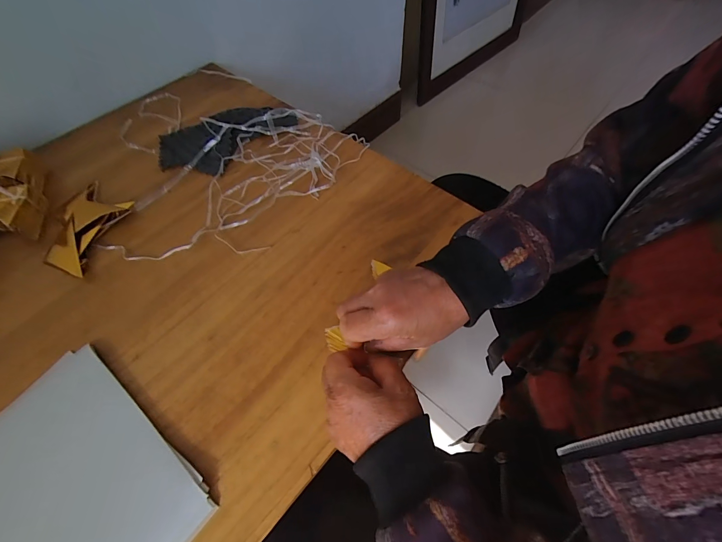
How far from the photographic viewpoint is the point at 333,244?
1.359 ft

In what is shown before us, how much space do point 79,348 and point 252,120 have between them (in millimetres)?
372

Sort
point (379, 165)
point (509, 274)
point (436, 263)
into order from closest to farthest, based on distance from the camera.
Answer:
point (509, 274)
point (436, 263)
point (379, 165)

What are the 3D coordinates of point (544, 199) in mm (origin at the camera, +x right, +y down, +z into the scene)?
(153, -60, 274)

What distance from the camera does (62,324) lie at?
14.28 inches

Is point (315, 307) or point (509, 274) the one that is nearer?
point (509, 274)

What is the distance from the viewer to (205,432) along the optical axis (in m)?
0.307

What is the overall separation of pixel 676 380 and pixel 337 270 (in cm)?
29.9

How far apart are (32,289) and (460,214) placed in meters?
0.526

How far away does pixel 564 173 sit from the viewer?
27.9cm

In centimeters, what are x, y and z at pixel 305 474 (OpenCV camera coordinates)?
(-4.9, 17.9, 28.9)

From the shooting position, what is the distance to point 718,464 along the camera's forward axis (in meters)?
0.126

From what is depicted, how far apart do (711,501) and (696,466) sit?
0.011 m

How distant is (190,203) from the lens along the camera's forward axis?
0.451 metres

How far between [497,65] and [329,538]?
1869mm

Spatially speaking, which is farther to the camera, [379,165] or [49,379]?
[379,165]

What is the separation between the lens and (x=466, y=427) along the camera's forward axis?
27.96 inches

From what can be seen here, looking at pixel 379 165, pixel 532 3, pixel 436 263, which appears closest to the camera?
pixel 436 263

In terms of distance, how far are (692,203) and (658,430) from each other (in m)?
0.127

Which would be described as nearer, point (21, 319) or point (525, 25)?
point (21, 319)

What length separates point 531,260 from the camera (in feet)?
0.841

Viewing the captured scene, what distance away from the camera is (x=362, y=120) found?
112.0 cm

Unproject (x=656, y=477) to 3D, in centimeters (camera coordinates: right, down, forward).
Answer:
(13.0, 9.1, 14.4)
